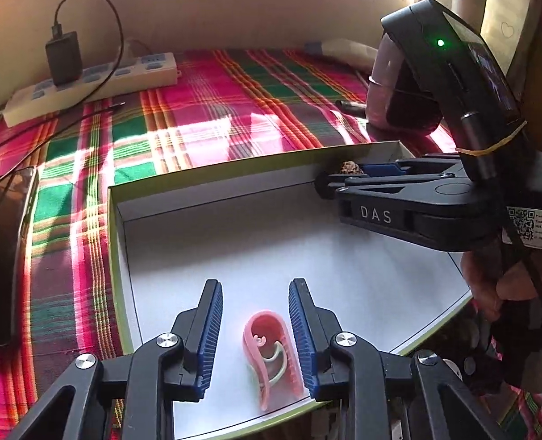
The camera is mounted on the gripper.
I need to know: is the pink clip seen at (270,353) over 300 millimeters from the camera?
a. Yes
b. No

b.

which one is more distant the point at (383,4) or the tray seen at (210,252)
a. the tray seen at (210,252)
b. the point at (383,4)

b.

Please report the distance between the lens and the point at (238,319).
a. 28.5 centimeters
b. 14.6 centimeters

b.

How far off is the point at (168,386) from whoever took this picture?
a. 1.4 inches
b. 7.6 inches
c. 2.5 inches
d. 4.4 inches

c.

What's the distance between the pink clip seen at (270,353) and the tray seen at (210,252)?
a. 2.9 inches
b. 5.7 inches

a.

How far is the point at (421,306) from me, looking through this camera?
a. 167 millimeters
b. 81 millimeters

a.

